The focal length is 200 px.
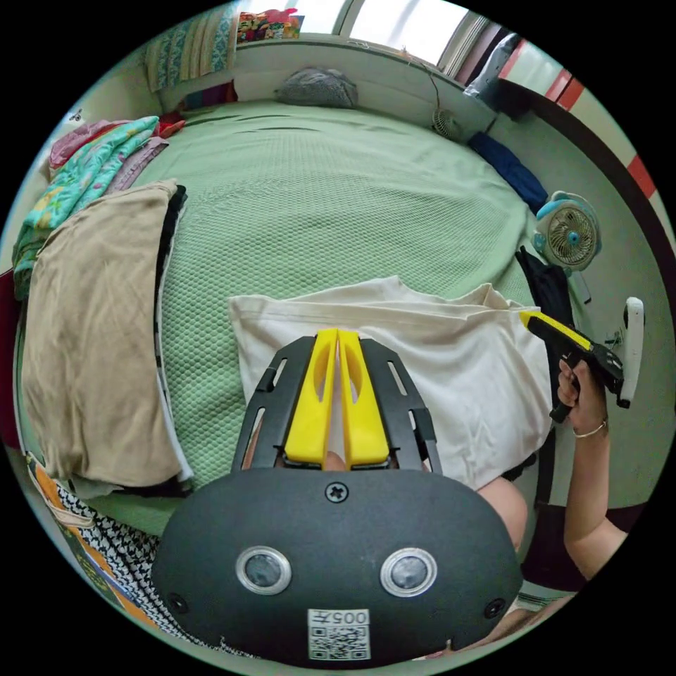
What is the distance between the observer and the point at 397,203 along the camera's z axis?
291 mm

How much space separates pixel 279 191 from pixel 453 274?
0.995 ft

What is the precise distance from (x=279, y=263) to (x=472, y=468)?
36.4 cm

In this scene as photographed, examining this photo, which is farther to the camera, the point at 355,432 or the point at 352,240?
the point at 352,240

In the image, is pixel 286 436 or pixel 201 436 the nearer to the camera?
pixel 286 436

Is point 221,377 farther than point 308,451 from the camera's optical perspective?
Yes

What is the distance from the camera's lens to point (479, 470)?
0.666 feet

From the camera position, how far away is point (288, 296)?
0.203 meters

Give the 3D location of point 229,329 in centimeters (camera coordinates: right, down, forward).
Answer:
(-11.5, -1.5, 18.2)

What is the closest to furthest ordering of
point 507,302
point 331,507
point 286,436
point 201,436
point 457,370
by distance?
1. point 331,507
2. point 286,436
3. point 201,436
4. point 457,370
5. point 507,302

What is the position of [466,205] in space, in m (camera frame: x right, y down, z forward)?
(0.308, -0.340, 0.357)

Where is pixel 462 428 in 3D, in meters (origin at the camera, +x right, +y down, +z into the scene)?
(0.155, 0.109, 0.213)

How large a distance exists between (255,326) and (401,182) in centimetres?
40.3

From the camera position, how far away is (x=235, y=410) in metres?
0.169

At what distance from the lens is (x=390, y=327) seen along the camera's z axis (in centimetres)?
22.7

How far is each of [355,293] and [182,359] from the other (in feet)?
0.665

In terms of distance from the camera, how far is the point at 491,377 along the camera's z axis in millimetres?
242

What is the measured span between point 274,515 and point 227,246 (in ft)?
0.855

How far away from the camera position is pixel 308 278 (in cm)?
21.4

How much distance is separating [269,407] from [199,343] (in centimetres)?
15.2

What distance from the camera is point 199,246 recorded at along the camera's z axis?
192 millimetres

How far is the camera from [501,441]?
215mm

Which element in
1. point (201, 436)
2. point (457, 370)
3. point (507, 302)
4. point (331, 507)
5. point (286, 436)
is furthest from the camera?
point (507, 302)
